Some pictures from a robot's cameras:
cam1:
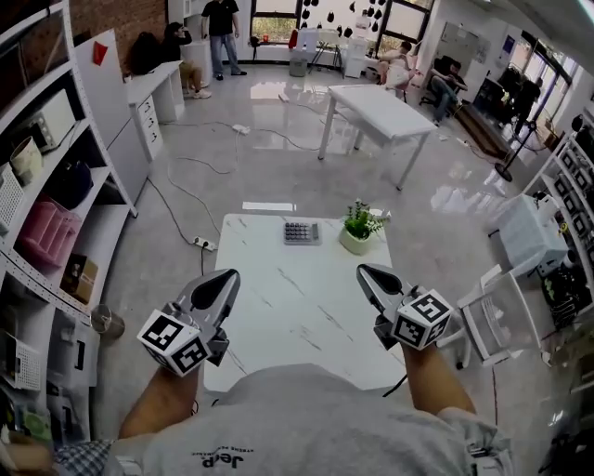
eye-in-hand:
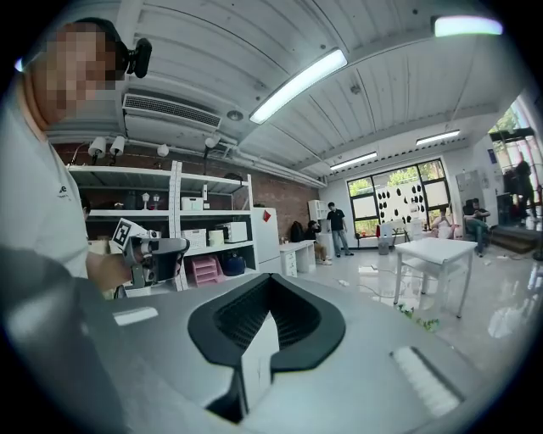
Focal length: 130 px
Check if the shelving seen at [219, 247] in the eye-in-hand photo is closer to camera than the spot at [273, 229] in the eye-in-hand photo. yes
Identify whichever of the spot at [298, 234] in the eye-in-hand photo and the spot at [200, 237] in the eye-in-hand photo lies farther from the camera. the spot at [298, 234] in the eye-in-hand photo
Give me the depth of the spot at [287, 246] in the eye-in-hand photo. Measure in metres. 2.83 metres
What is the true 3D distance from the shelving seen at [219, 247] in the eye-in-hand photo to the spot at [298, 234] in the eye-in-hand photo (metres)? 2.19 metres
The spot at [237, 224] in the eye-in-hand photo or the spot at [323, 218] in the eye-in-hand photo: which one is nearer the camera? the spot at [237, 224] in the eye-in-hand photo
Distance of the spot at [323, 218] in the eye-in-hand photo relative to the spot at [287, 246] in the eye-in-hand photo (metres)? 2.21 metres
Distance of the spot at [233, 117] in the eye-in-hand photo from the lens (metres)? 1.30 metres
